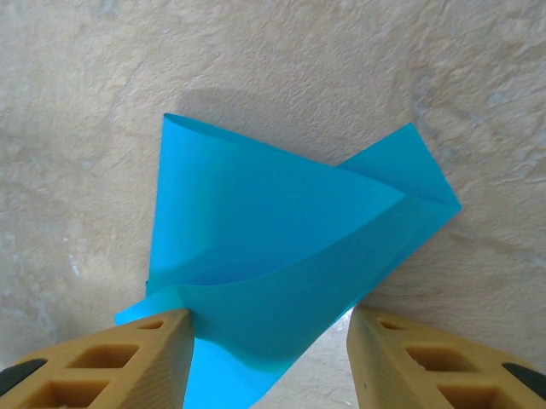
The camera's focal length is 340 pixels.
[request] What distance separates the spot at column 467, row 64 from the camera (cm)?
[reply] 6.6 cm
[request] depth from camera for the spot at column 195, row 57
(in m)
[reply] 0.087 m
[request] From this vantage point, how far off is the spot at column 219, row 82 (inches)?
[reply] 3.4 in
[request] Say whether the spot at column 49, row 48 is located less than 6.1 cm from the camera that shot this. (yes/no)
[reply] no
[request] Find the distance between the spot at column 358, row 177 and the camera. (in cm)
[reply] 7.8 cm
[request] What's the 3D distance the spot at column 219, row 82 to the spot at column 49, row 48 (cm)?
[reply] 6.2 cm
